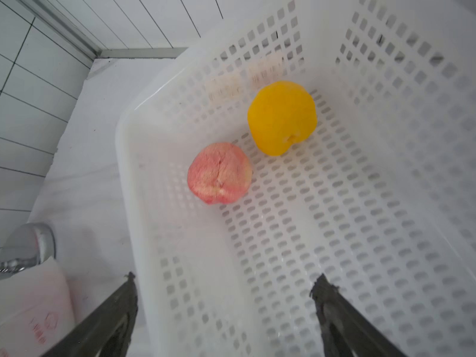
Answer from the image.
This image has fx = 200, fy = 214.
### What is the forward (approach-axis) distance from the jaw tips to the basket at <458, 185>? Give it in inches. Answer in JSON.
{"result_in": 3.9}

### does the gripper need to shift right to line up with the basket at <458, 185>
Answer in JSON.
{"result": true}

